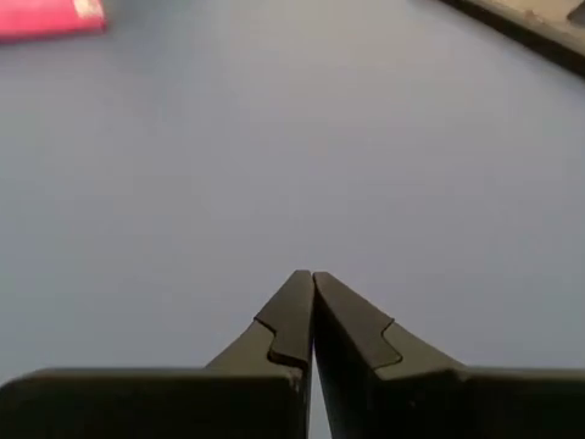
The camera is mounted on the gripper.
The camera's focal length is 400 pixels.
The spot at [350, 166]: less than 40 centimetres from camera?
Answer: yes
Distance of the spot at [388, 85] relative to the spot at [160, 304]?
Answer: approx. 29.0 centimetres
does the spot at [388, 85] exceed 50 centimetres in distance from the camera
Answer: no
